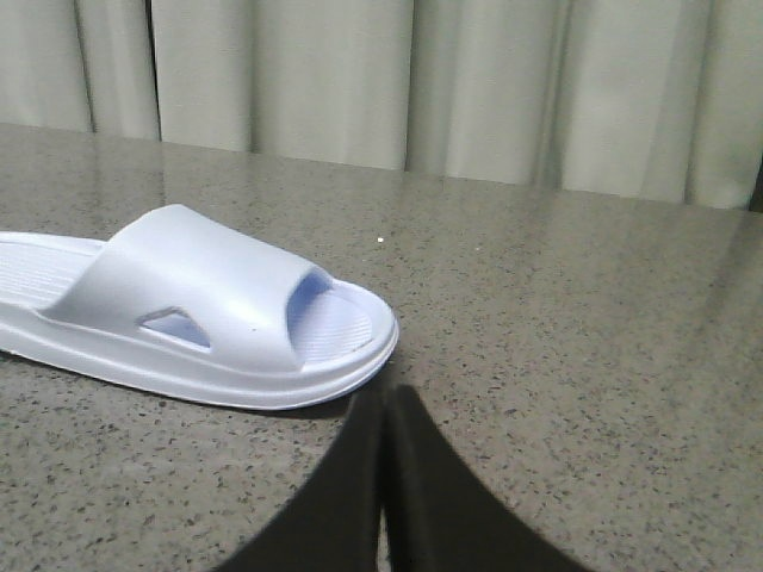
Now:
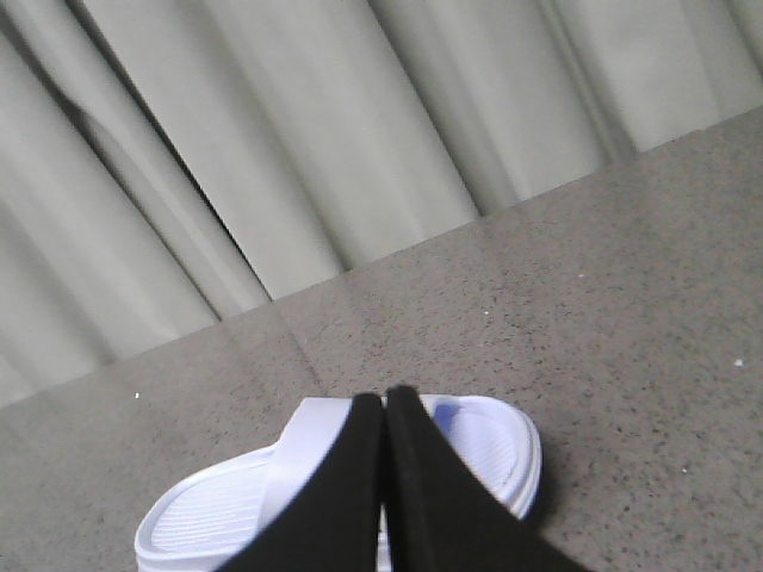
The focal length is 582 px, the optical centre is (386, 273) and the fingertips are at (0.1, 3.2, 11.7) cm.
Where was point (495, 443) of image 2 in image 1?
[353, 325]
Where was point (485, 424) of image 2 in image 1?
[350, 310]
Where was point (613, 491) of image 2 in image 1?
[439, 405]
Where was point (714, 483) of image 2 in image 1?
[530, 430]
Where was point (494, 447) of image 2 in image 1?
[349, 328]
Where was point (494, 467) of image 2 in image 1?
[342, 342]
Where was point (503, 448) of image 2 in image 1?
[360, 331]
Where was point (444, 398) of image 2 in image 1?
[319, 272]
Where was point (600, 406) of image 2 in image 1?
[454, 344]
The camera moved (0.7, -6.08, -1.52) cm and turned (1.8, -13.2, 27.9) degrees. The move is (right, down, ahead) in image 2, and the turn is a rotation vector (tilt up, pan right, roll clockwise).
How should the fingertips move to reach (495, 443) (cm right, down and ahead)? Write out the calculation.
In image 1: (353, 325)
Lens distortion: small
With the camera's turn undone = (353, 325) rotated by (-1.8, 13.2, -27.9) degrees = (516, 321)
Disparity in y = 321 - 443 = -122 px
Pixels from centre = 321 - 273 = 48 px
Depth = (focal length * move down - pixels from centre * move ahead) / disparity = (582 * (-6.08) - 48 * (-1.52)) / (-122) = (-3538.56 - (-72.96)) / (-122) = -3465.6 / (-122) = 28.4 cm
Right of the camera = (x - centre x) * depth / focal length = (495 - 386) * 28.4 / 582 = 5.3 cm
Down from the camera = (y - centre y) * depth / focal length = (443 - 273) * 28.4 / 582 = 8.3 cm
From the fingertips = (right, down, depth) - fingertips = (5.3, 8.3, 28.4) - (0.1, 3.2, 11.7) = (5.2, 5.1, 16.7) cm
Would closing now pinch that exact spot? no
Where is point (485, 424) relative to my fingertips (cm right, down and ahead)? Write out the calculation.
In image 1: (350, 310)
Lens distortion: small
With the camera's turn undone = (350, 310) rotated by (-1.8, 13.2, -27.9) degrees = (506, 309)
Disparity in y = 309 - 424 = -115 px
Pixels from centre = 309 - 273 = 36 px
Depth = (focal length * move down - pixels from centre * move ahead) / disparity = (582 * (-6.08) - 36 * (-1.52)) / (-115) = (-3538.56 - (-54.72)) / (-115) = -3483.84 / (-115) = 30.3 cm
Right of the camera = (x - centre x) * depth / focal length = (485 - 386) * 30.3 / 582 = 5.2 cm
Down from the camera = (y - centre y) * depth / focal length = (424 - 273) * 30.3 / 582 = 7.9 cm
From the fingertips = (right, down, depth) - fingertips = (5.2, 7.9, 30.3) - (0.1, 3.2, 11.7) = (5.1, 4.7, 18.6) cm
Would closing now pinch that exact spot? no
